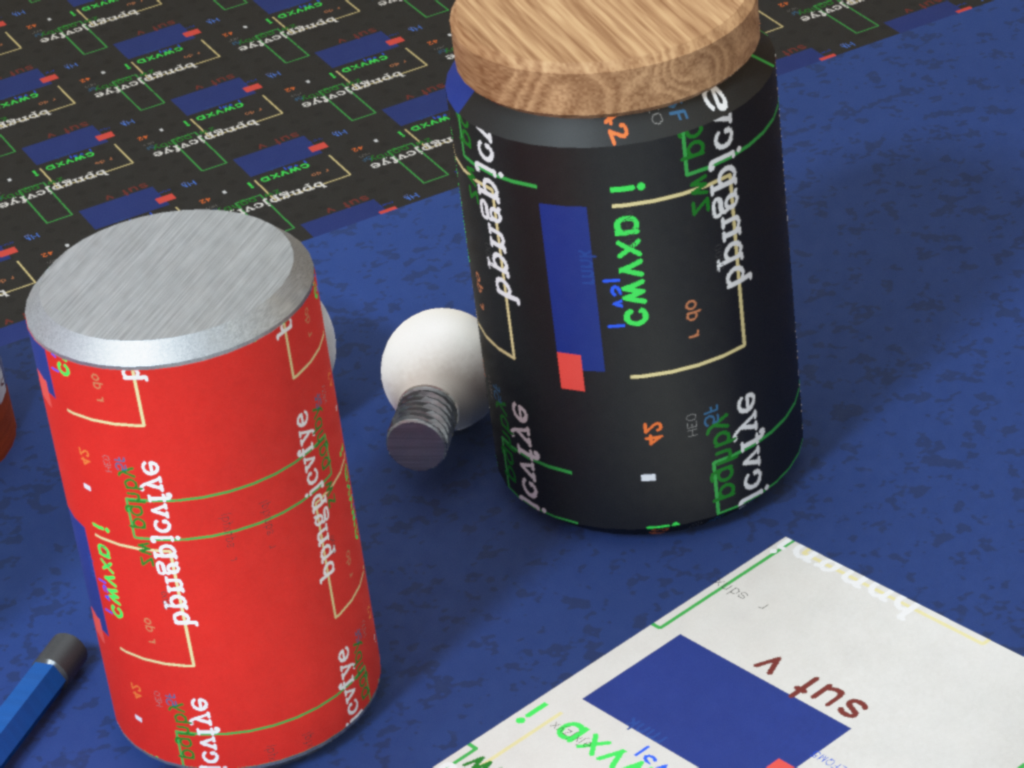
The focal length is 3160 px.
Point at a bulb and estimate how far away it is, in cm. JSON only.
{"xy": [432, 385], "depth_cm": 84.3}
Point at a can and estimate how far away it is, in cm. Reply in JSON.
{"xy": [208, 486], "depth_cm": 70.5}
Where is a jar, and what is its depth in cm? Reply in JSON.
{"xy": [628, 254], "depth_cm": 76.6}
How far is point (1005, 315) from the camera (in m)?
0.888
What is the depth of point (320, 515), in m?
0.727
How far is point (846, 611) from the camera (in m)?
0.780
